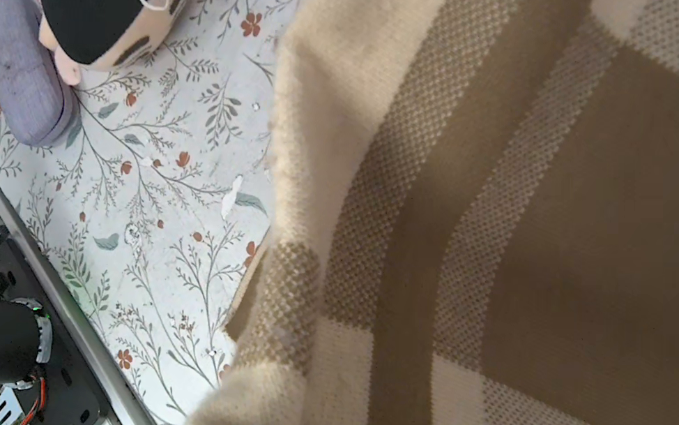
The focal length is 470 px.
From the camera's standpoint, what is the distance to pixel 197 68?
0.37m

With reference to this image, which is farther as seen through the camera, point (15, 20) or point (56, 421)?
point (15, 20)

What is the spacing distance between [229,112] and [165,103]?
0.207 feet

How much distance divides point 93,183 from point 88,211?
2.3cm

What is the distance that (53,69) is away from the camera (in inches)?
15.05

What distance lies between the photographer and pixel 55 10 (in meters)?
0.30

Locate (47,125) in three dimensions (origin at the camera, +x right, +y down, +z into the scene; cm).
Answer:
(-24.8, -7.2, 36.6)

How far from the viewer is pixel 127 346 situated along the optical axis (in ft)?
1.06

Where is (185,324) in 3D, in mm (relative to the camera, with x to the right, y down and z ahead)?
(-110, 74, 315)

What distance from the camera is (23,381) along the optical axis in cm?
32.1

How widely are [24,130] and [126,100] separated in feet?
0.31

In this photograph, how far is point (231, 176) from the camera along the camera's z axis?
334 millimetres

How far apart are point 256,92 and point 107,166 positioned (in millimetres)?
142

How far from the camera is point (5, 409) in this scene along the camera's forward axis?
0.34 meters

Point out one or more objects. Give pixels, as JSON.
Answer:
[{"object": "scarf", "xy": [655, 299]}]

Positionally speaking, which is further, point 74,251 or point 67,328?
point 74,251

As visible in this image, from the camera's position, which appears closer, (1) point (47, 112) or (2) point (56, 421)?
(2) point (56, 421)

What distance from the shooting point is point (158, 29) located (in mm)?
341
